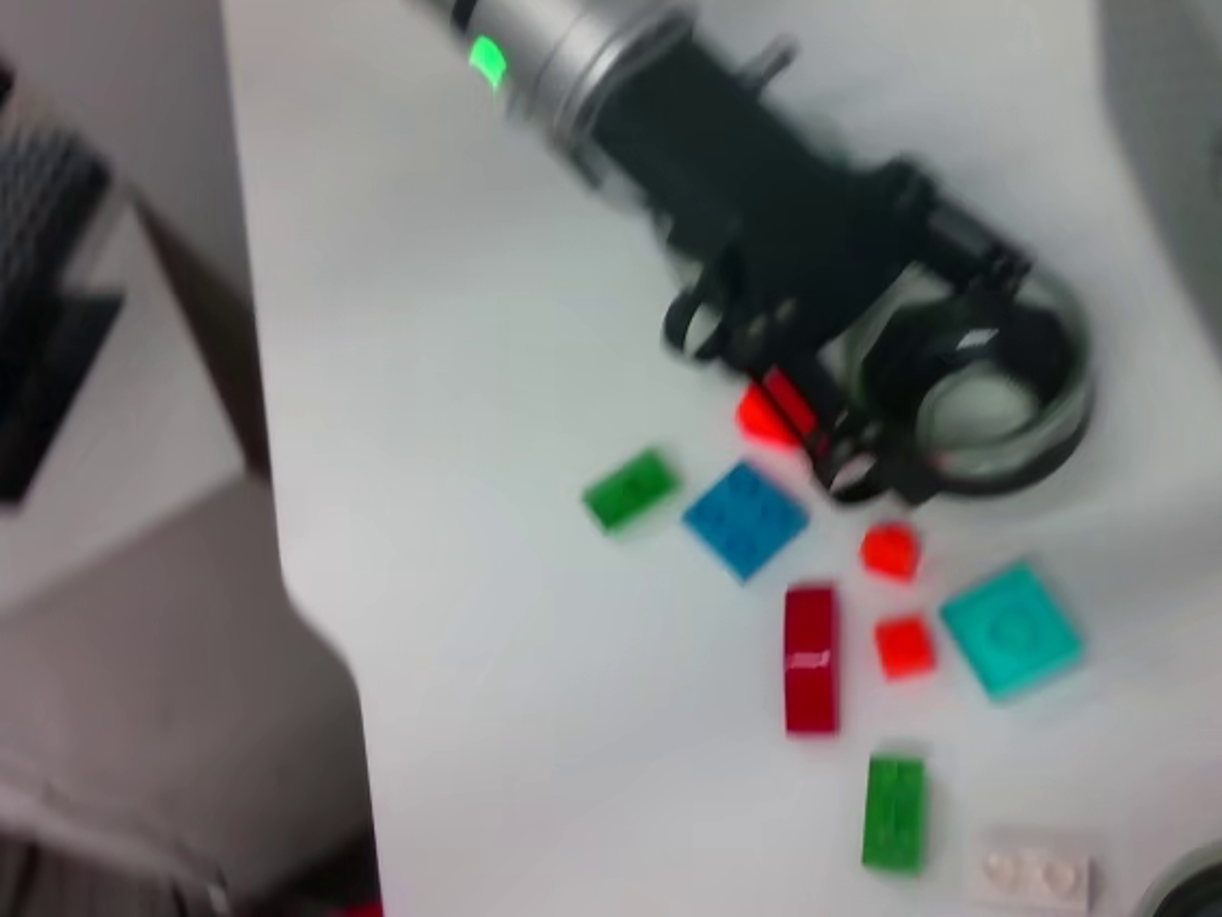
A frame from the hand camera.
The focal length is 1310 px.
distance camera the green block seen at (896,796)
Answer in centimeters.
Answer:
38.5 cm
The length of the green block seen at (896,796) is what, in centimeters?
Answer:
3.1 cm
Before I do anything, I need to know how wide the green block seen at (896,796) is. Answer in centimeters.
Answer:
1.7 cm
